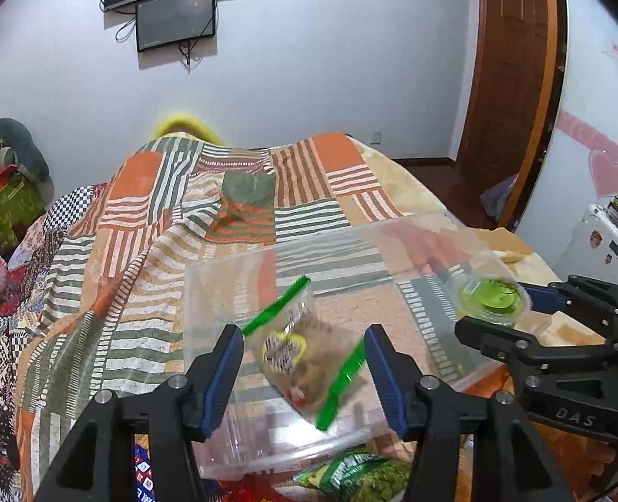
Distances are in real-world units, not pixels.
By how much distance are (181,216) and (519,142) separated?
2.053 meters

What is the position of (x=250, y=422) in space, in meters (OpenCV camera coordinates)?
(-0.044, 0.130, 0.170)

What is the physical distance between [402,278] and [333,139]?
511mm

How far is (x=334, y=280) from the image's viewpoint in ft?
0.926

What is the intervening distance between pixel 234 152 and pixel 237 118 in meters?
0.775

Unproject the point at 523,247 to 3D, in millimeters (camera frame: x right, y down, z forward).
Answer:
(338, -9, 323)

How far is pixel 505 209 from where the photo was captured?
3.592ft

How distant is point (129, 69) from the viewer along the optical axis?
0.885 meters

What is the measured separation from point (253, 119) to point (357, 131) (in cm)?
70.0

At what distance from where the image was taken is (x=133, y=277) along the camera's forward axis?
283 millimetres

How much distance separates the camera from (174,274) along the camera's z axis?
13.01 inches

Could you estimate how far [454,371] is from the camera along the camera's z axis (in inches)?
7.53

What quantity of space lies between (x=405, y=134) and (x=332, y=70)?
0.785 meters

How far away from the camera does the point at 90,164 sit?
1.077m

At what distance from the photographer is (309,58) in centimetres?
123.1

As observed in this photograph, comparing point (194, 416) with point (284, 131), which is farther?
point (284, 131)

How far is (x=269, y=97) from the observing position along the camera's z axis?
1.314 m

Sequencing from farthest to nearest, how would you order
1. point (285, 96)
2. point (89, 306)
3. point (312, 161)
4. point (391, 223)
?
point (285, 96) > point (312, 161) > point (89, 306) > point (391, 223)

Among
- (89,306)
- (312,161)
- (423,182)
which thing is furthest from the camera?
(423,182)

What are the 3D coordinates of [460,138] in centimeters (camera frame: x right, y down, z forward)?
(130.1, -98.3, 189.2)

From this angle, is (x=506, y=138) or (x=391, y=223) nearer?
(x=391, y=223)

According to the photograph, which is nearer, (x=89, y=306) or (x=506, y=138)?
(x=89, y=306)

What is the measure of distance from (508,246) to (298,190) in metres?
0.414
